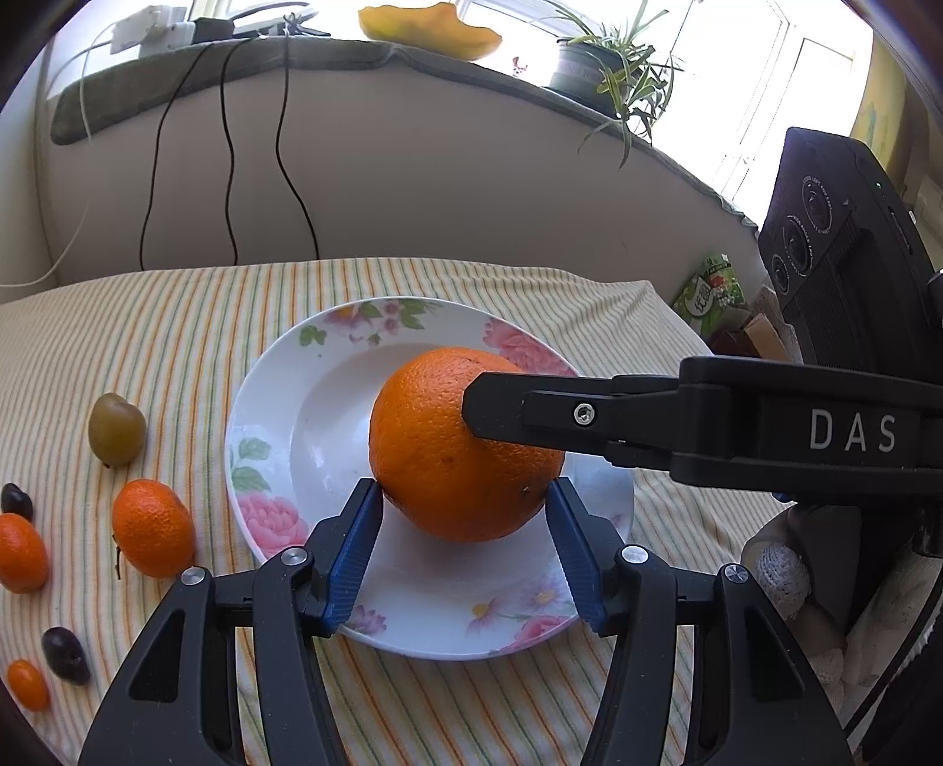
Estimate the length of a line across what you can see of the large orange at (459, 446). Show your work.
Real size: about 6.6 cm
Opposite edges: (415, 358), (504, 535)
Size in the image = sqrt((504 - 415)^2 + (535 - 358)^2) = 198 px
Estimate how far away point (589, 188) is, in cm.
44.8
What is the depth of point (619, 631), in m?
0.057
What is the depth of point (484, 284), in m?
0.292
